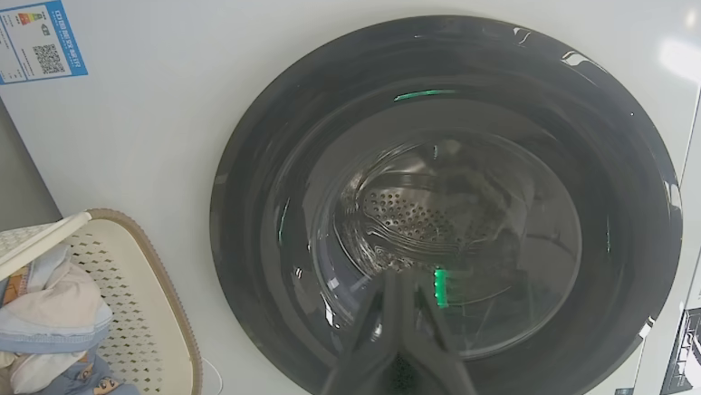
The distance between the lens and the door at (x=257, y=186) is 459 mm.
The distance between the lens and the spot at (x=512, y=236) is 497 mm.
The distance between the lens and the spot at (x=62, y=183) is 536 mm.
The distance between the lens and the spot at (x=545, y=280) is 485 mm.
The distance between the lens and the spot at (x=619, y=277) is 426 mm.
The distance between the lens and the spot at (x=213, y=226) is 480 mm.
The image puts the spot at (x=56, y=385) at a depth of 465 mm.
The spot at (x=154, y=159) lies at a distance from the door at (x=257, y=186) of about 123 mm.
